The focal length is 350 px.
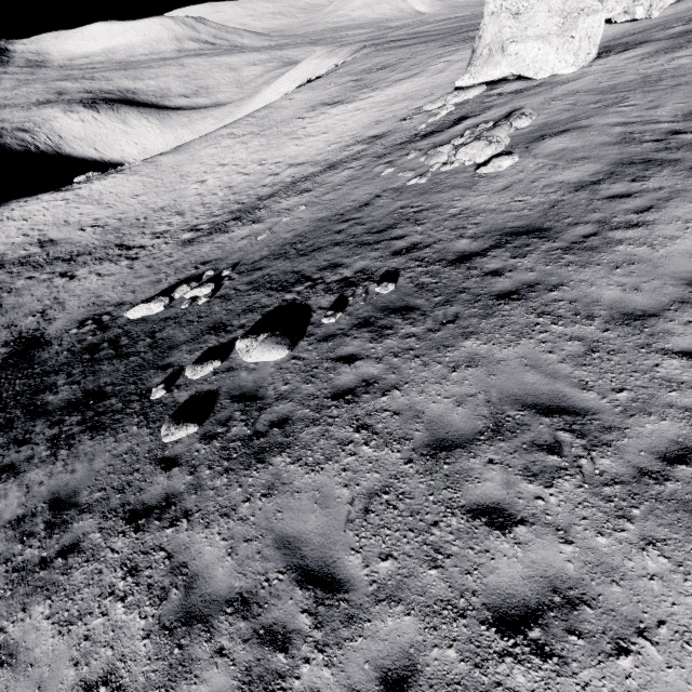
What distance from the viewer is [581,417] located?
4984 millimetres

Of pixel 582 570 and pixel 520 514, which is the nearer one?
pixel 582 570

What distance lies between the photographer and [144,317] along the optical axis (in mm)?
14633

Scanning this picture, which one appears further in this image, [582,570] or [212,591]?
[212,591]

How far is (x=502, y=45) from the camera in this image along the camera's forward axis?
63.2 ft

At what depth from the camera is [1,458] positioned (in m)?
9.22

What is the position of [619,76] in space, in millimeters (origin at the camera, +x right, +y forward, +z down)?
(12563, 15922, -12414)

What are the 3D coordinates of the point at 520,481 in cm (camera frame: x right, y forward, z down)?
(231, 457, 179)

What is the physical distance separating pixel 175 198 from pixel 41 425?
28057 millimetres

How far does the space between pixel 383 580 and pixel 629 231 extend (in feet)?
28.7

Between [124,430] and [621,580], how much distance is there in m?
9.43

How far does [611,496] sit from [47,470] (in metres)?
10.9

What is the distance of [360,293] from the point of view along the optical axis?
32.1ft

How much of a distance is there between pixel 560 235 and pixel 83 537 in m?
11.9

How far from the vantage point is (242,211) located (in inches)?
938

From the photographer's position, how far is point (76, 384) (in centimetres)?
1144

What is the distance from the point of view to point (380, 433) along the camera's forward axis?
580cm

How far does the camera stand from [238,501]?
562 cm

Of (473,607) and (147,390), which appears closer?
(473,607)

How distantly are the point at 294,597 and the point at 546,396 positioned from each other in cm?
458

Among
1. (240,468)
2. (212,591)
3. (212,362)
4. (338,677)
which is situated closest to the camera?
(338,677)

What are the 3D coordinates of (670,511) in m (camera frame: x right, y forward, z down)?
(3.64, 3.87, 1.86)

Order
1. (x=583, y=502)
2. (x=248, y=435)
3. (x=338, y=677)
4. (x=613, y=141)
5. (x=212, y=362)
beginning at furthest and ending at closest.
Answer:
1. (x=613, y=141)
2. (x=212, y=362)
3. (x=248, y=435)
4. (x=583, y=502)
5. (x=338, y=677)
